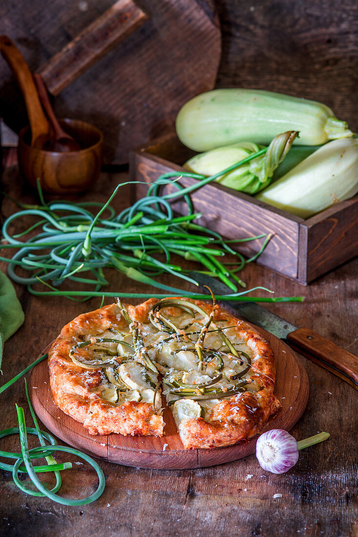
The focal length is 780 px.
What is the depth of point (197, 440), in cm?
73.5
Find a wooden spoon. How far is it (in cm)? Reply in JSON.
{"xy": [57, 129], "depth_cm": 117.8}
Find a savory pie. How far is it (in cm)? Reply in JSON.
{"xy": [169, 365], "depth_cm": 80.4}
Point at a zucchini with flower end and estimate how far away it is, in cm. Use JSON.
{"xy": [255, 118], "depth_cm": 108.8}
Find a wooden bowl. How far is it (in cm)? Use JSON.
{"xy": [63, 162], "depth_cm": 111.7}
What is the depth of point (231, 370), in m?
0.79
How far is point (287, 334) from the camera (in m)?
0.89
